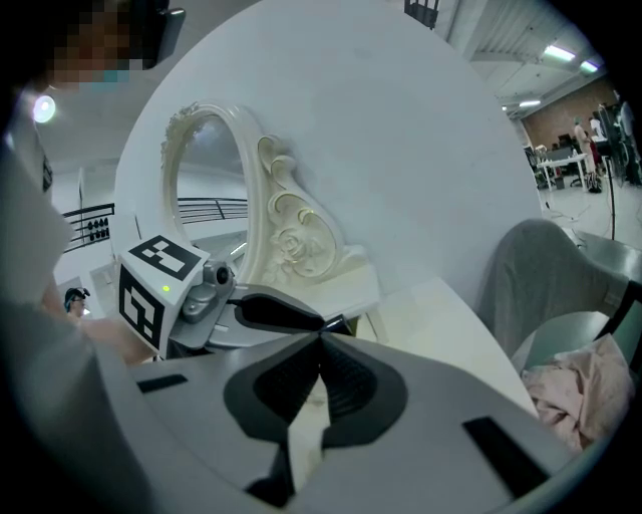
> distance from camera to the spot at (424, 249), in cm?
26.6 centimeters
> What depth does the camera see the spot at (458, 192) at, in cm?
21.9 centimeters
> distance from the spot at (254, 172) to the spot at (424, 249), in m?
0.380 meters
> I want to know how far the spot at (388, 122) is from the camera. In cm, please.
22.0 centimeters
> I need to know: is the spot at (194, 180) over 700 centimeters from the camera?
no
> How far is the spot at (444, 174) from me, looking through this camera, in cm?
21.9 centimeters
